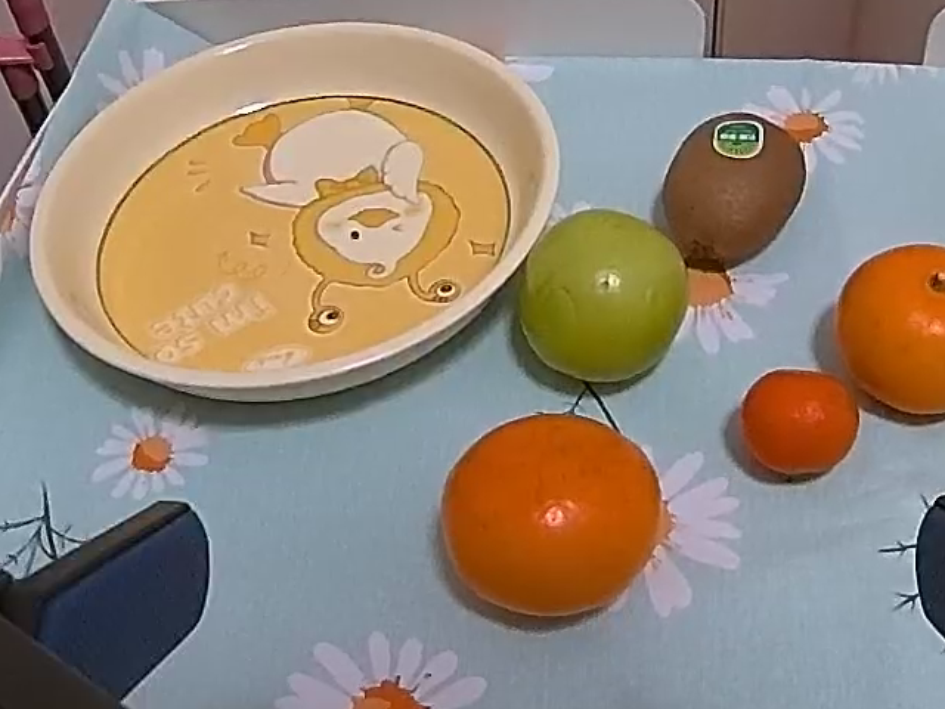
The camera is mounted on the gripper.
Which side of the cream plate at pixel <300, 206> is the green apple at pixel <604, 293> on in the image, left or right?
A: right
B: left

A

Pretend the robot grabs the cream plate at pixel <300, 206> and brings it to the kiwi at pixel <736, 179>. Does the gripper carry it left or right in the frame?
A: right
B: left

A

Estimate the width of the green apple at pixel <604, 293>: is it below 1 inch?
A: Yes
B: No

B

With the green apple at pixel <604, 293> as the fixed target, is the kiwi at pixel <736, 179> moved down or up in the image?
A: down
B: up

A

